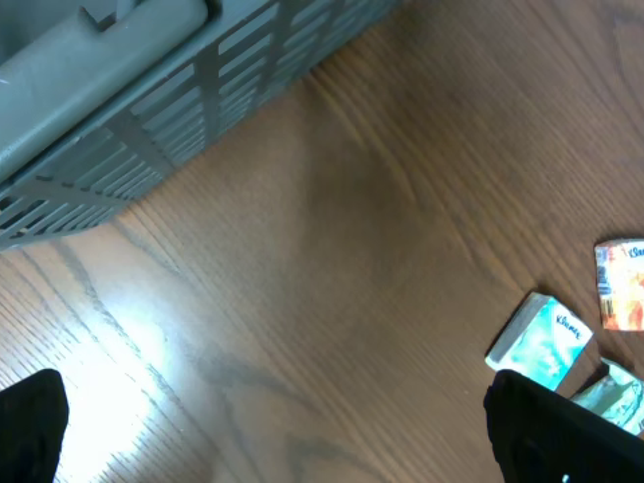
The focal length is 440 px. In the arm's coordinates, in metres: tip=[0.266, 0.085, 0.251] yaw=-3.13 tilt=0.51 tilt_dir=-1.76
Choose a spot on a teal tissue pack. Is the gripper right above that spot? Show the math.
Teal tissue pack: pixel (542, 341)
Going straight down, the gripper lands at: (235, 297)
Gap right in the image ~ 0.243 m
Gap up in the image ~ -0.032 m
Image right, in the arm's axes = (cos(yaw), sin(yaw)) = (cos(-3.13), sin(-3.13)) = (-1.000, -0.012)
Image up, in the arm's axes = (-sin(yaw), cos(yaw)) = (0.012, -1.000)
Move = gap right * image right + gap up * image up = 0.243 * (-1.000, -0.012) + (-0.032) * (0.012, -1.000) = (-0.243, 0.029) m
New position = tip + move = (0.266, 0.085) + (-0.243, 0.029) = (0.023, 0.114) m
Distance to move = sqrt((-0.243)**2 + 0.029**2) = 0.245 m
Lined up (within 0.02 m)? 0.245 >= 0.02, so no
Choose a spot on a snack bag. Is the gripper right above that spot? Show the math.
Snack bag: pixel (635, 260)
Going straight down, the gripper lands at: (235, 297)
Gap right in the image ~ 0.325 m
Gap up in the image ~ 0.033 m
Image right, in the arm's axes = (cos(yaw), sin(yaw)) = (cos(-3.13), sin(-3.13)) = (-1.000, -0.012)
Image up, in the arm's axes = (-sin(yaw), cos(yaw)) = (0.012, -1.000)
Move = gap right * image right + gap up * image up = 0.325 * (-1.000, -0.012) + 0.033 * (0.012, -1.000) = (-0.325, -0.037) m
New position = tip + move = (0.266, 0.085) + (-0.325, -0.037) = (-0.059, 0.048) m
Distance to move = sqrt((-0.325)**2 + (-0.037)**2) = 0.327 m
Lined up (within 0.02 m)? 0.327 >= 0.02, so no
